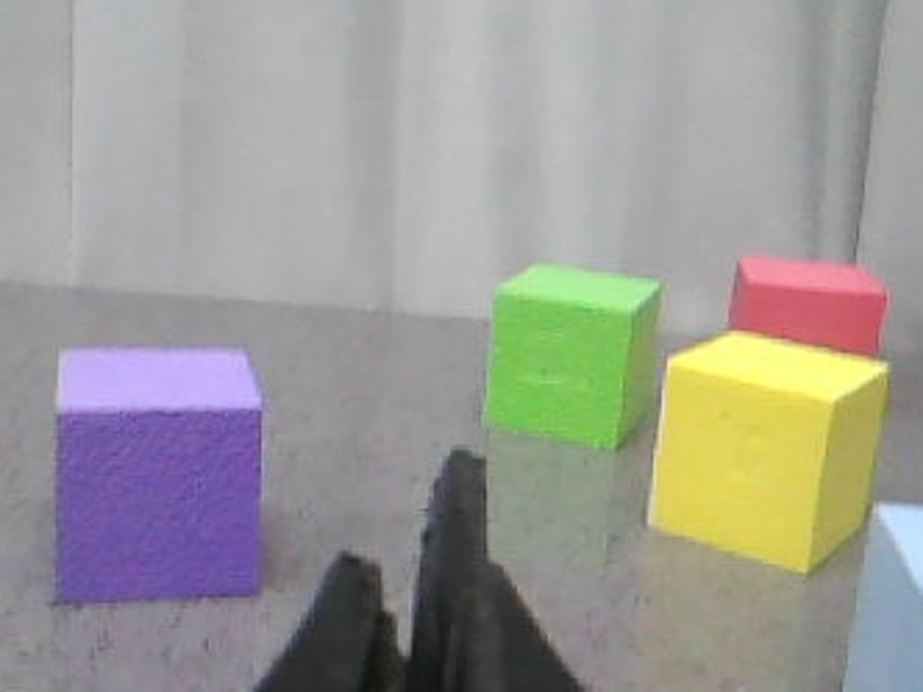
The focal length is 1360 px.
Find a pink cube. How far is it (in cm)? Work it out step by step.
Position in the image: (807, 301)
Opposite edges: (736, 288), (884, 314)
Size in the image = sqrt((884 - 736)**2 + (314 - 288)**2) = 150 px
Real size ~ 6.6 cm
Depth = focal length * real size / size in the image = 1360 * 6.6 / 150 = 59.8 cm
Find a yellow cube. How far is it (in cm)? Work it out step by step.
Position in the image: (771, 423)
Opposite edges: (659, 433), (873, 469)
Size in the image = sqrt((873 - 659)**2 + (469 - 433)**2) = 217 px
Real size ~ 8.0 cm
Depth = focal length * real size / size in the image = 1360 * 8.0 / 217 = 50.1 cm
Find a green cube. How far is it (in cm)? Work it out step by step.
Position in the image: (574, 334)
Opposite edges: (561, 436), (585, 271)
Size in the image = sqrt((585 - 561)**2 + (436 - 271)**2) = 167 px
Real size ~ 7.5 cm
Depth = focal length * real size / size in the image = 1360 * 7.5 / 167 = 61.1 cm
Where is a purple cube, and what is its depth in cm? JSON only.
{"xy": [159, 426], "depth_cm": 39.7}
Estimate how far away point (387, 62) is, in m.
0.744
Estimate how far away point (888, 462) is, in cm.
58.5
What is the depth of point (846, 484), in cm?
47.9
